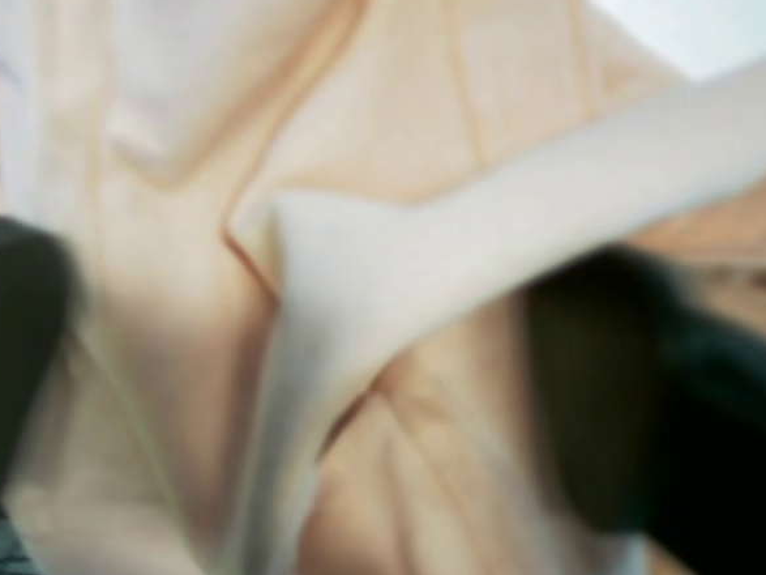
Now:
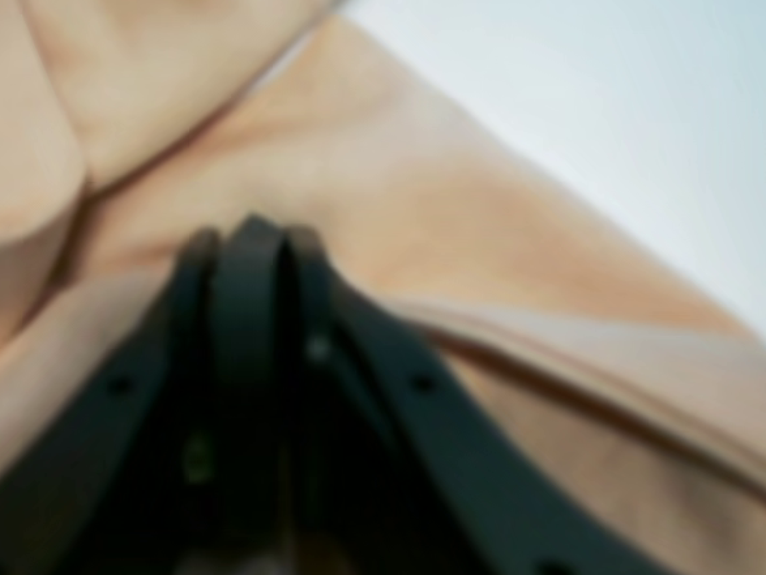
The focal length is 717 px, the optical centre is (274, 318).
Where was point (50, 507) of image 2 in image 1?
on the gripper
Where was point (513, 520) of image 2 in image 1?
on the gripper
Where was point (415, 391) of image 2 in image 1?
on the gripper
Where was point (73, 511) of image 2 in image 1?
on the gripper
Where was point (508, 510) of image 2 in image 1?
on the gripper
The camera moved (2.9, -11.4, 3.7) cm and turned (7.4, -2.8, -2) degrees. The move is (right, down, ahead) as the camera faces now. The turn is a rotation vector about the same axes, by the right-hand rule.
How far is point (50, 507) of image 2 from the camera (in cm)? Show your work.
In image 1: it moves with the camera, so can't triangulate
Estimated depth ~ 6.5 cm
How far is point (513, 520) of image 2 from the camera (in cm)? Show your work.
In image 1: it moves with the camera, so can't triangulate
Estimated depth ~ 6.3 cm
